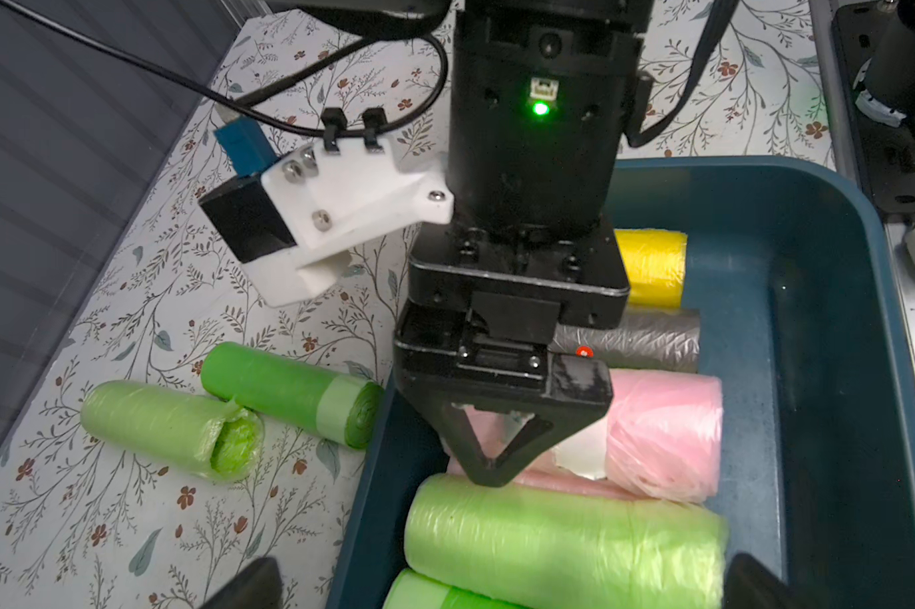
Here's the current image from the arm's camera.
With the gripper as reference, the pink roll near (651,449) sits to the right.
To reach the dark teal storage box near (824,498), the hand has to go right.
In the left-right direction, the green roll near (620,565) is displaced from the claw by 2 inches right.
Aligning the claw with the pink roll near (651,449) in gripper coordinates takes 3 inches right and 2 inches down.
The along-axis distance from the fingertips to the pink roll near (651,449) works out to 3 inches.
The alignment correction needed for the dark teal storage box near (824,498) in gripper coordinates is 7 inches right and 4 inches down.
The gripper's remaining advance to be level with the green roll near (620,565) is 2 inches.
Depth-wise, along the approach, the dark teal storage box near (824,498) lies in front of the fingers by 4 inches.
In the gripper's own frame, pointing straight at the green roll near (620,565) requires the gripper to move down.
